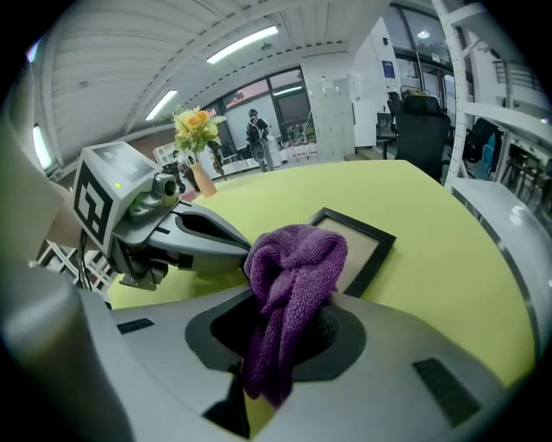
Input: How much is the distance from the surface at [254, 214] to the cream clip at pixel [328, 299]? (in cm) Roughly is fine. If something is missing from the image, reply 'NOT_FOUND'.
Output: NOT_FOUND
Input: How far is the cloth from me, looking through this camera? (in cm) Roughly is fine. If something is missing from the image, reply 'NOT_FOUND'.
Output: 8 cm
